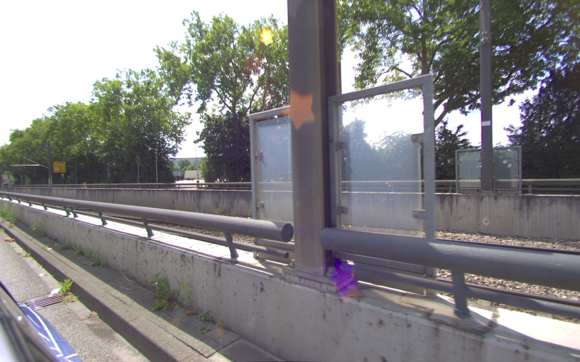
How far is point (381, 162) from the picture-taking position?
20884 mm

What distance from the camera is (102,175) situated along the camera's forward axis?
203 ft

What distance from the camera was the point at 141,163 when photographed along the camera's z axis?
44.4m

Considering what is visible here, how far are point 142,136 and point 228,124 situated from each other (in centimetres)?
1639

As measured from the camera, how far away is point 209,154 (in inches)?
1286

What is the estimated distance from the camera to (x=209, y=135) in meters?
33.5

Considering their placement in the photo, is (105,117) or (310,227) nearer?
(310,227)

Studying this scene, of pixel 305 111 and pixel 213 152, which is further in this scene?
pixel 213 152

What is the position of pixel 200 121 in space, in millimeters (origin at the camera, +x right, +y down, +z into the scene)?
(-9599, -6416, 33946)

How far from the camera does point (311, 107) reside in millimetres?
2089

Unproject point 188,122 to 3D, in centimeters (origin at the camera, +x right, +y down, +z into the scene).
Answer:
(-1539, -880, 4767)

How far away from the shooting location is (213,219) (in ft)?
48.9

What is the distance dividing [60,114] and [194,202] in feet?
194

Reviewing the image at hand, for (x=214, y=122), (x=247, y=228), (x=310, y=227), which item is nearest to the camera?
(x=310, y=227)

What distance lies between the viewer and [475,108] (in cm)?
1946

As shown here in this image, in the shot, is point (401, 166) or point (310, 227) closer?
point (310, 227)

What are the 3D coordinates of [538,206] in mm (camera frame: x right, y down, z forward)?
(6477, 658, 7720)

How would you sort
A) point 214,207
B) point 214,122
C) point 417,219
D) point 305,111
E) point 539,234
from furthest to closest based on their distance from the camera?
point 214,122 → point 214,207 → point 417,219 → point 539,234 → point 305,111

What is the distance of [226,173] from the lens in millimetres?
32091

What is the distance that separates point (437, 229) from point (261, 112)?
856 centimetres

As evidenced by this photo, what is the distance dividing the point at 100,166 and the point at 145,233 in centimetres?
6187

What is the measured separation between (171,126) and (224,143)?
62.7 feet

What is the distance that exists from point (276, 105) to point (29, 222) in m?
10.3
